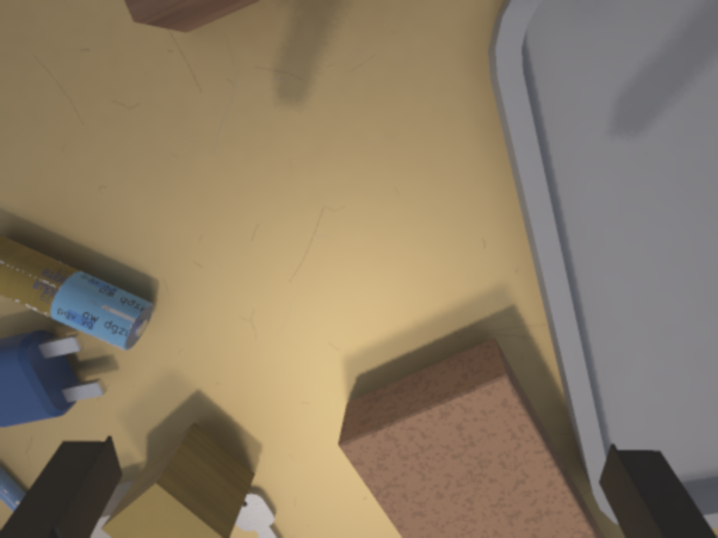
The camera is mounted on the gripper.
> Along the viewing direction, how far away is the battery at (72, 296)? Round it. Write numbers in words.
twenty centimetres
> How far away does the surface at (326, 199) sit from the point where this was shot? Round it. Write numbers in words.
nineteen centimetres
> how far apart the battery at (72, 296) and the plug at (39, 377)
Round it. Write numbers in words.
four centimetres
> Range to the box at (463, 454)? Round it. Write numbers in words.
nineteen centimetres
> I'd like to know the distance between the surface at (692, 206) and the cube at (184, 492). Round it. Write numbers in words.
twenty-two centimetres
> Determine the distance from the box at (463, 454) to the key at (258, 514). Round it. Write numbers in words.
eleven centimetres
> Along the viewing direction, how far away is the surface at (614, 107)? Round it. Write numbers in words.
seventeen centimetres
